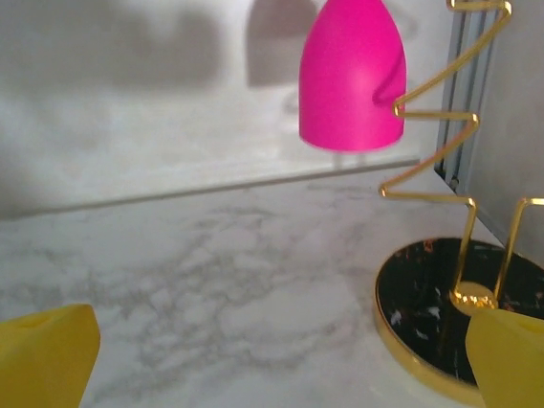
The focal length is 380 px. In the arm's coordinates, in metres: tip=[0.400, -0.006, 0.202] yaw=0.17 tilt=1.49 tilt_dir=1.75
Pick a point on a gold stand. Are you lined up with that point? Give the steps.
Gold stand: at (434, 305)
Going straight down, the gripper lands: below the image
Offset right in the image ≈ 0.105 m
Offset up in the image ≈ 0.152 m
Image right, in the arm's axes = (cos(yaw), sin(yaw)) = (cos(0.17), sin(0.17)) = (0.986, 0.169)
Image up, in the arm's axes = (-sin(yaw), cos(yaw)) = (-0.169, 0.986)
Move = offset right * image right + offset up * image up = 0.105 * (0.986, 0.169) + 0.152 * (-0.169, 0.986) = (0.078, 0.168) m
Target = tip + move = (0.400, -0.006) + (0.078, 0.168) = (0.478, 0.162) m
Length of the move = sqrt(0.078^2 + 0.168^2) = 0.185 m
Lined up (within 0.02 m)? 0.185 >= 0.02, so no
